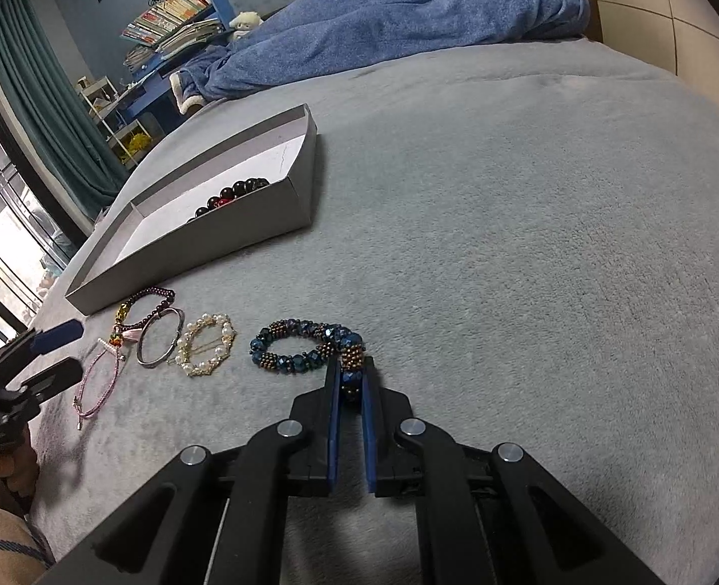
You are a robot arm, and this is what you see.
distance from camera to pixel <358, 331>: 131 mm
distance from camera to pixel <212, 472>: 59 mm
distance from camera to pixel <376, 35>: 660 mm
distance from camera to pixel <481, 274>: 129 mm
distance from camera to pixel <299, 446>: 70 mm
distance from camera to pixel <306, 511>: 86 mm
